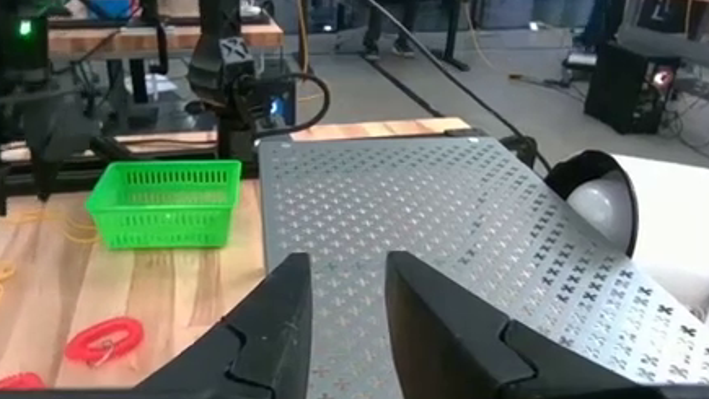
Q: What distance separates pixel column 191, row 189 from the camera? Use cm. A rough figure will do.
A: about 62 cm
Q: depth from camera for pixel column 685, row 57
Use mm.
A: about 3265 mm
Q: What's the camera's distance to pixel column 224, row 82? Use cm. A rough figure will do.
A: about 62 cm
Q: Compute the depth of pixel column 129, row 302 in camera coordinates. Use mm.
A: about 466 mm
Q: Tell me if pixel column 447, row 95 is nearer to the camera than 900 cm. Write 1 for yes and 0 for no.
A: 1
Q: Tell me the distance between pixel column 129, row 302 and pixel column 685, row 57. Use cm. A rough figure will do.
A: about 365 cm
